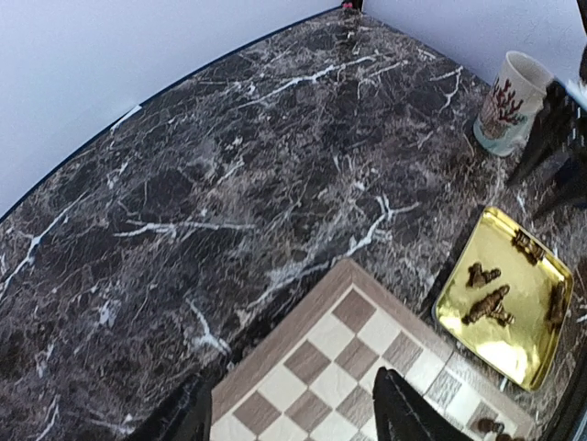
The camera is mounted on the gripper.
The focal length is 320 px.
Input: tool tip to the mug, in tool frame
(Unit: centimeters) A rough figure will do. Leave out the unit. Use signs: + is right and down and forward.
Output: 29, -6, 31
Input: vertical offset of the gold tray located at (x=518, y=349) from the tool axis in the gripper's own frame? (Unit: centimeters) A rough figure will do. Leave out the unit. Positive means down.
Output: 15
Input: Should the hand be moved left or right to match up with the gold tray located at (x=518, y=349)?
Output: right
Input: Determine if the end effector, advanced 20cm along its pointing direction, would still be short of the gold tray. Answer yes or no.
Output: no
